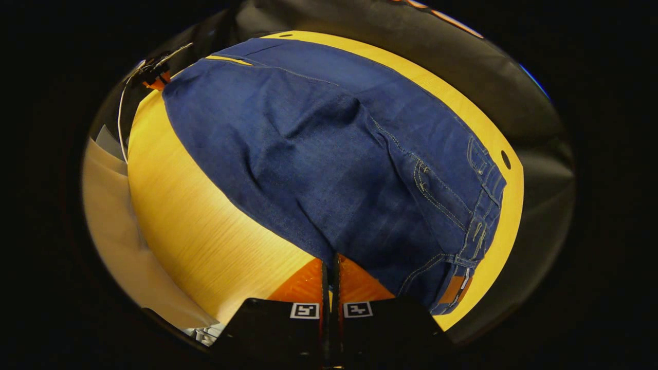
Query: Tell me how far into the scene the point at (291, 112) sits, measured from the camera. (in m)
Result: Roughly 0.158 m.
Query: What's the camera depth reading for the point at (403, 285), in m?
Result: Roughly 0.128 m.
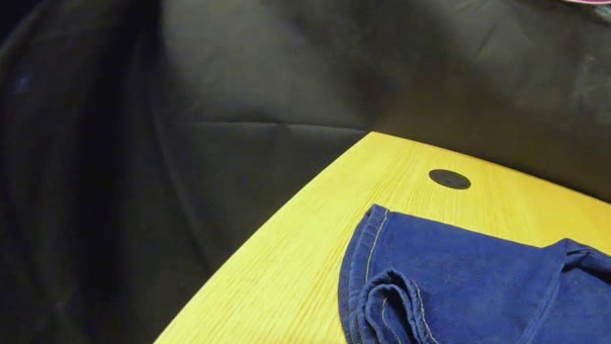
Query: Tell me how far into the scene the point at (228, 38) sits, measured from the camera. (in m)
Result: Roughly 0.463 m.
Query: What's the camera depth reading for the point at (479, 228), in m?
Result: Roughly 0.255 m.
